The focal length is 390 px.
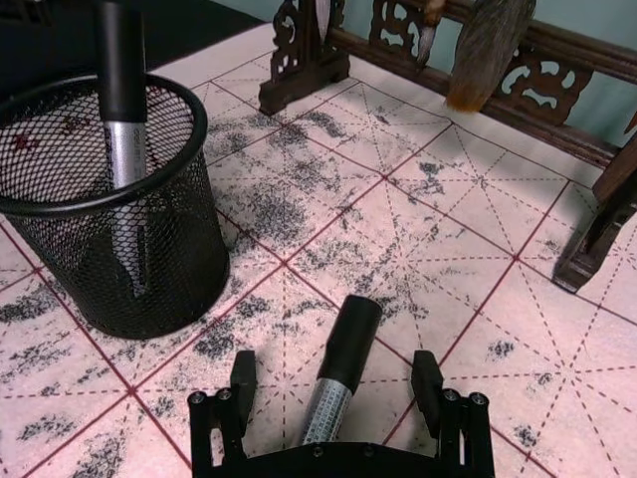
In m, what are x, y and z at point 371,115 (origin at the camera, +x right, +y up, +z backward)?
(0.046, 0.104, -0.328)

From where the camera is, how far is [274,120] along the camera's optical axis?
318 mm

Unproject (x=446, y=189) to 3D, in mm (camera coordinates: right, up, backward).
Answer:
(90, 34, -271)

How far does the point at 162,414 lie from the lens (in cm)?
17.3

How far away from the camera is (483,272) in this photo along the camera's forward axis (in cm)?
22.8

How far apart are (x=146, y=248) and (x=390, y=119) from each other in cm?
23.9

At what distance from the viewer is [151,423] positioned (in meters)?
0.17

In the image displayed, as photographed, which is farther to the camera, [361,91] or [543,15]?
[361,91]

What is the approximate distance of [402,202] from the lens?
0.859 feet

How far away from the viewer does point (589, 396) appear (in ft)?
0.60

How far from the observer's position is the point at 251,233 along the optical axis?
24.0 centimetres

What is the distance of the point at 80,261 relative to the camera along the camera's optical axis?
14.9 centimetres

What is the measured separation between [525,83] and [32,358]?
0.30m

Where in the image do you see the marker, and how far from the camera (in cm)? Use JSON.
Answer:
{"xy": [343, 349], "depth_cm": 17.9}

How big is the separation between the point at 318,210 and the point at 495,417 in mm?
150

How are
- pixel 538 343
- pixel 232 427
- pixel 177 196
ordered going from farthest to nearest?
pixel 538 343 > pixel 177 196 > pixel 232 427

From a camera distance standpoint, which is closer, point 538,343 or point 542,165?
point 538,343

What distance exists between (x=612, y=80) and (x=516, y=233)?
0.15 m

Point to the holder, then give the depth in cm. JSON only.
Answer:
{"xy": [108, 229], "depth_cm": 13.9}
